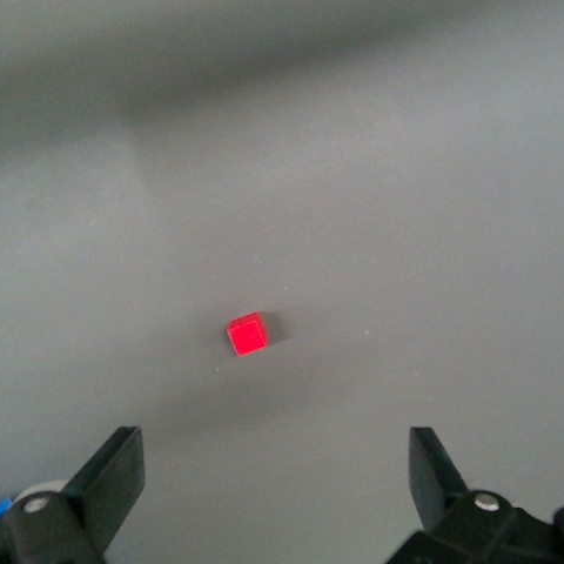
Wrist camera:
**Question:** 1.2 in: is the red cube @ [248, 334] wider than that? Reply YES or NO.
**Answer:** YES

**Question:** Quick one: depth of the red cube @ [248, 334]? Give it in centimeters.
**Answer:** Approx. 52.7 cm

